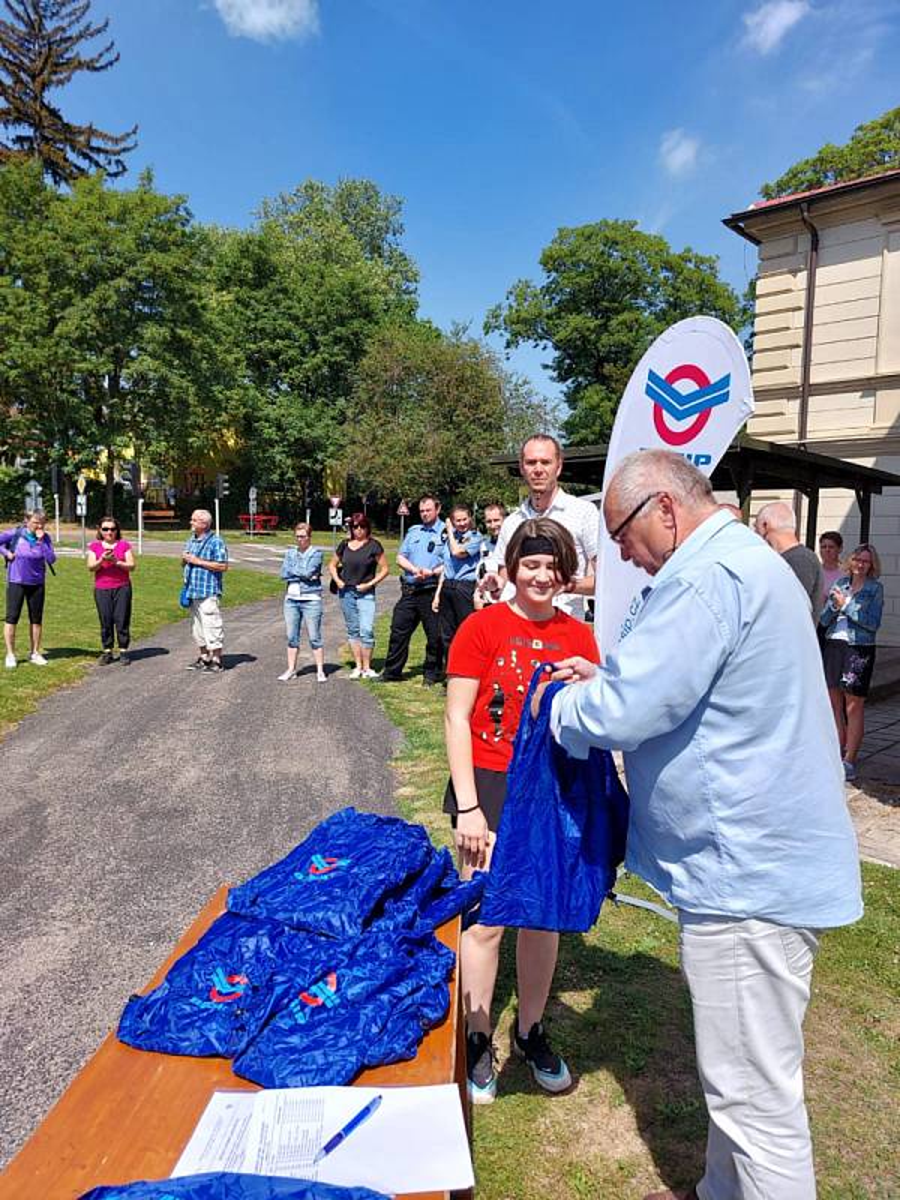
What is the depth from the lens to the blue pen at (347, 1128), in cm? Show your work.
Opposite edges: (314, 1161), (381, 1097)
Physical span across the line of sight ≈ 20.9 cm
Span in the image = √((381 - 314)² + (1161 - 1097)²) = 93 px
Focal length ≈ 830 px
Depth = focal length · physical span / span in the image = 830 · 20.9 / 93 = 186.5 cm
